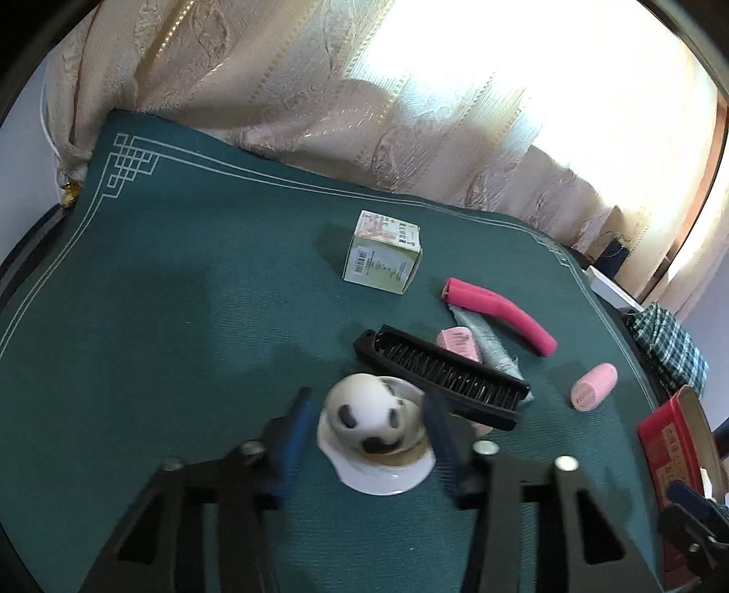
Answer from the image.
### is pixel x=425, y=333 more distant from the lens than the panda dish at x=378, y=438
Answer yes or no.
yes

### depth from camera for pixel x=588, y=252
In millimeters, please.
538

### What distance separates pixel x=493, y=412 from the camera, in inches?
4.8

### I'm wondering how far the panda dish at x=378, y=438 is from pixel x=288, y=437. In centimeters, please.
3.7

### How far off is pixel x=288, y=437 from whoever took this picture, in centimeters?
8.1

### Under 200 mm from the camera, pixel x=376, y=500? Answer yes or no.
yes

